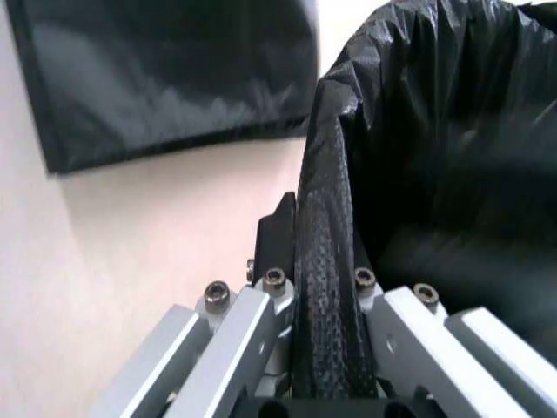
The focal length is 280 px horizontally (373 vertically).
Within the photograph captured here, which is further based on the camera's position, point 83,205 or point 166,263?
point 166,263

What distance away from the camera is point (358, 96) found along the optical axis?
12.7 cm

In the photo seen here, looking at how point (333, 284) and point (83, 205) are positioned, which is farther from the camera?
point (83, 205)

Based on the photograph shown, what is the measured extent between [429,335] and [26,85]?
30.8cm

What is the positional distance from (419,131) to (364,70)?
0.060m

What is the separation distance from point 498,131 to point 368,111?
0.102 metres

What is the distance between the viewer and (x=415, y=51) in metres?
0.152

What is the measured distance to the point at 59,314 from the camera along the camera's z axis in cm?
30.0

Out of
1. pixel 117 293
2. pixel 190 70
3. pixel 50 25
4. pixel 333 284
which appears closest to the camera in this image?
pixel 333 284

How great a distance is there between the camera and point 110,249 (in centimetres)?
31.7

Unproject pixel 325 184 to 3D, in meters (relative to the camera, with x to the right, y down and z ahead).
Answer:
(0.018, -0.007, 0.103)

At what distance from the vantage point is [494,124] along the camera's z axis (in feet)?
0.574

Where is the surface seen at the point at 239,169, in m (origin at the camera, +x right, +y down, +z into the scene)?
(-0.051, -0.042, 0.388)

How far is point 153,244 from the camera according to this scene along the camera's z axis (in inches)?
13.44

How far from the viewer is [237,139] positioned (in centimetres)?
33.8

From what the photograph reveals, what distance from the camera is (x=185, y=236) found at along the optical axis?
361 mm

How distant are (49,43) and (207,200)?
0.195 m

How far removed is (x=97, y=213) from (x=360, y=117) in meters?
0.292

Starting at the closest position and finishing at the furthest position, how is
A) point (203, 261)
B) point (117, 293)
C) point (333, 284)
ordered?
point (333, 284)
point (117, 293)
point (203, 261)

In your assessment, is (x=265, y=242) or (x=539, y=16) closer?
(x=265, y=242)

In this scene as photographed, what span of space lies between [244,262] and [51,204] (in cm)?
23.3

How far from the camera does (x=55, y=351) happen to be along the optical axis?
0.305 m

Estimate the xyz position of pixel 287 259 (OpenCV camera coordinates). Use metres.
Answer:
(0.004, 0.013, 0.098)
